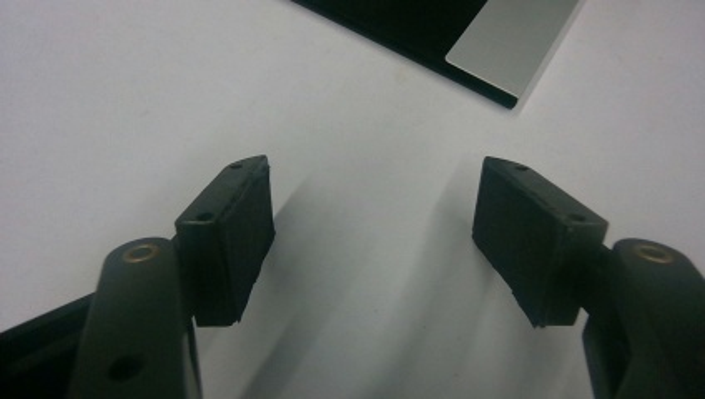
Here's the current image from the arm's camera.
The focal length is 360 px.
Q1. So how far away from us is the spot at [20, 132] in this picture in m?
A1. 0.119

Q2. What is the distance between the camera and the spot at [220, 225] in m?
A2. 0.062

Q3. In this picture, how far from the camera is the spot at [454, 230] in m?
A3. 0.106

Q4. I'm checking: the spot at [506, 288] further than 0.05 m from the camera? True or false?
A4. True

Q5. What's the depth to the spot at [569, 152] in m?
A5. 0.118

Q6. distance from camera to the spot at [466, 363] in m?
A6. 0.092

Q7. how far away is the spot at [684, 280] from the camera in this shot
Use m.
A7. 0.057

